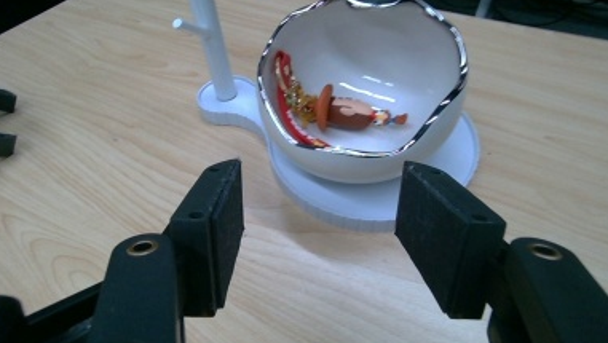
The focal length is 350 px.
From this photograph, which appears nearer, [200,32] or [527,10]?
[200,32]

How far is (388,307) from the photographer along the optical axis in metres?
0.215

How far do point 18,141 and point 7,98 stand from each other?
55mm

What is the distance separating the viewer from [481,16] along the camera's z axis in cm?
144.4

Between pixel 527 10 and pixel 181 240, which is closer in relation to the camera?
pixel 181 240

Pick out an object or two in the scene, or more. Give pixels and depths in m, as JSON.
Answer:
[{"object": "upright peg post", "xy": [209, 39], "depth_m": 0.283}]

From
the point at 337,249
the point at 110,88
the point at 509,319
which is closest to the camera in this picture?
the point at 509,319

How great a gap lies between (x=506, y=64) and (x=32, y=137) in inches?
19.02

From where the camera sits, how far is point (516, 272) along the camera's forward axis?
0.065 meters

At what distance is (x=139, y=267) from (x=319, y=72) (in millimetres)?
247

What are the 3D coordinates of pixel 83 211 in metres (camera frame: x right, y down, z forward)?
(-0.180, 0.033, 0.275)

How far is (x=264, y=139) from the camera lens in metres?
0.306

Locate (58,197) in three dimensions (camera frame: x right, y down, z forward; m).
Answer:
(-0.209, 0.022, 0.286)

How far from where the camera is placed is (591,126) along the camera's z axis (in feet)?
0.980

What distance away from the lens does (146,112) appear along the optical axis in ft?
1.143

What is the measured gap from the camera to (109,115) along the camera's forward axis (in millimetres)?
350

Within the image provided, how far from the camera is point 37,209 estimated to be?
11.02 inches

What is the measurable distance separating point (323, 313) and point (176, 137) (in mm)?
208
